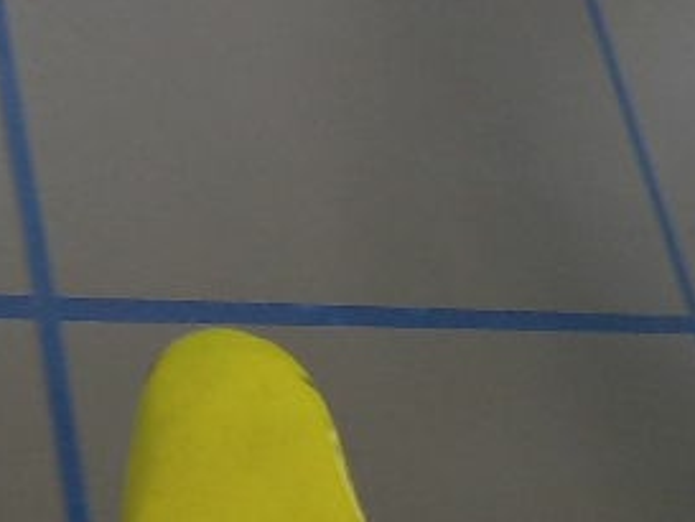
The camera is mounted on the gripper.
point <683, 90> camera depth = 0.774 m
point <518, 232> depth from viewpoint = 0.629 m
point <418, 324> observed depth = 0.561 m
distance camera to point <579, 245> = 0.653 m
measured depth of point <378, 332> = 0.544 m
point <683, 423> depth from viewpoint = 0.647 m
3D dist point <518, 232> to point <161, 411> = 0.463 m
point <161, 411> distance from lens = 0.181 m
